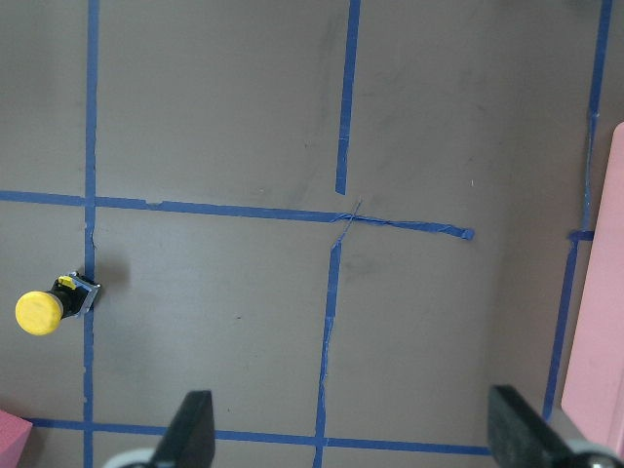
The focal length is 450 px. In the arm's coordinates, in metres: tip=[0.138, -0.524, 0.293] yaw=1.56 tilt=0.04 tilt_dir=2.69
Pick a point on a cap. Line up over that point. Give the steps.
Cap: at (37, 309)
Spot straight below the gripper: (324, 272)
Offset right in the picture ≈ -0.244 m
Offset up in the picture ≈ -0.013 m
Picture right, in the arm's axes = (cos(yaw), sin(yaw)) = (cos(1.56), sin(1.56)) = (0.011, 1.000)
Picture up, in the arm's axes = (-sin(yaw), cos(yaw)) = (-1.000, 0.011)
Move = offset right × picture right + offset up × picture up = -0.244 × (0.011, 1.000) + (-0.013) × (-1.000, 0.011) = (0.010, -0.244) m
Goal = tip + move = (0.138, -0.524) + (0.010, -0.244) = (0.148, -0.768) m
Length of the move = √(0.010² + (-0.244)²) = 0.244 m
Lined up before the move (within 0.02 m)? 0.244 ≥ 0.02, so no
